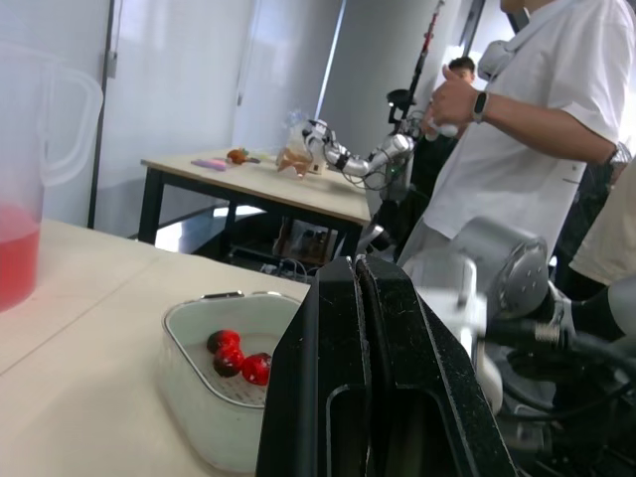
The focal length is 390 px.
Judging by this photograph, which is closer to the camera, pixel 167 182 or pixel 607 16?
pixel 607 16

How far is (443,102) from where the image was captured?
0.85 m

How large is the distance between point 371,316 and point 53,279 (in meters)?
0.54

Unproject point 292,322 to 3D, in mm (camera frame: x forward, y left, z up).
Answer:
(72, 5, -15)

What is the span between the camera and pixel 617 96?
804mm

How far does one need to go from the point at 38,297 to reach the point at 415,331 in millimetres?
513

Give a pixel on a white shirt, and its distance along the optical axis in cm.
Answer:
(514,151), 91.5 cm

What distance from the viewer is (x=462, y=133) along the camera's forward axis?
1039mm

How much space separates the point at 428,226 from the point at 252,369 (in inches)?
31.51

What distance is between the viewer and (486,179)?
3.124ft

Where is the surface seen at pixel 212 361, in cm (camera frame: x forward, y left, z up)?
(36.2, 10.0, -11.3)

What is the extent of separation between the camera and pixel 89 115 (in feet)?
1.39

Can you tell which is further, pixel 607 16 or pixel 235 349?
pixel 607 16

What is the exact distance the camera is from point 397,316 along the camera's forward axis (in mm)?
67

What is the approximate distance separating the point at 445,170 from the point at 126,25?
1058mm

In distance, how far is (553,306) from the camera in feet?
0.95

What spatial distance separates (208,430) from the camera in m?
0.27

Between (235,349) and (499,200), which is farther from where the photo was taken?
(499,200)
